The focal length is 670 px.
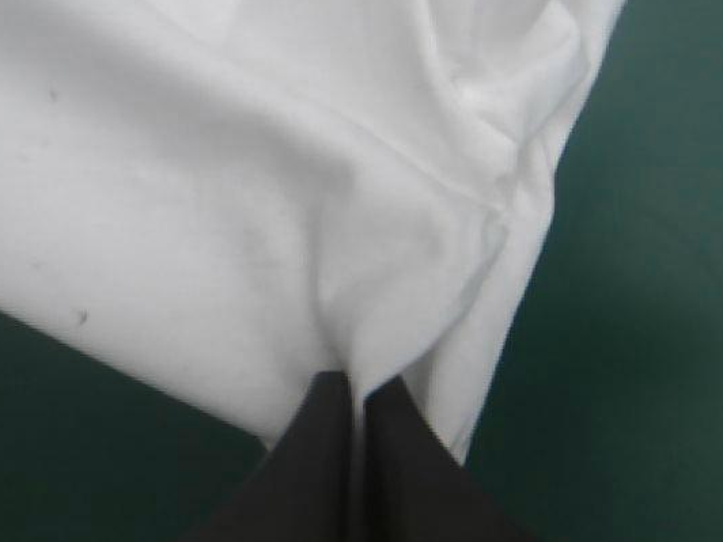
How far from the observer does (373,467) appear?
0.319 ft

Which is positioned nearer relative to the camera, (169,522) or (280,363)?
(280,363)

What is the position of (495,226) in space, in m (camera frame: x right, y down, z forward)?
(0.026, -0.009, 0.133)

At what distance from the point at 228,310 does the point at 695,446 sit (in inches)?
4.09

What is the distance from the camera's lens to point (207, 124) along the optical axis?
138 millimetres

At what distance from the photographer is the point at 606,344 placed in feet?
0.488

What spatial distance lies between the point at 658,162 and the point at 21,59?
0.448ft

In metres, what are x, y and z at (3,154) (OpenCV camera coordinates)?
(-0.078, -0.025, 0.145)

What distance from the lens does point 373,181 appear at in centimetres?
13.2

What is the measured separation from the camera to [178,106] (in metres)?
0.138

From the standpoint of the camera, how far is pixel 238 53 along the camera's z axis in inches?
5.41

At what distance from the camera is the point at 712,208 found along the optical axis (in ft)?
0.459

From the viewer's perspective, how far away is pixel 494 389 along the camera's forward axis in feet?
0.510

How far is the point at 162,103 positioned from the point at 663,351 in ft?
0.388

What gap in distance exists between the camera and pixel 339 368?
0.437 ft

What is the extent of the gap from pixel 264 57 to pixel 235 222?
0.114ft

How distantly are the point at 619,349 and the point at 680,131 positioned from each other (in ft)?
0.157

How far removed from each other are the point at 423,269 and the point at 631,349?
0.171 feet

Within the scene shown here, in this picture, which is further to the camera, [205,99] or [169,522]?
[169,522]

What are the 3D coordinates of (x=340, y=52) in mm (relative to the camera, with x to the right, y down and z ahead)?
(-4, -45, 137)
